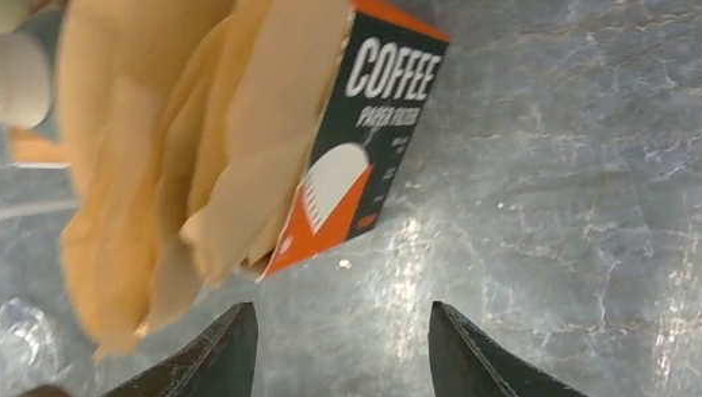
How far does the camera sit from the point at <352, 39>? [cm] Reply in plain English. Answer: 25.4cm, roughly.
Give an estimate of the distance between the point at <130, 45> and the point at <352, 39>. [cm] Reply in plain English. Answer: Close to 9.0cm.
Which is farther from the spot the photo was taken from, the point at <158, 212> or the point at <663, 331>? Reply in plain English. Answer: My answer is the point at <663, 331>.
Looking at this photo, is the point at <686, 200> or the point at <130, 45> farther from where the picture was taken? Reply in plain English. Answer: The point at <686, 200> lies farther out.
From the camera, how far is the point at <60, 254>? [cm] Reply in plain English. Answer: About 54.9cm.
Let me know the depth of the point at <410, 339>. [cm] Reply in plain English. Answer: Somewhere near 39.7cm.
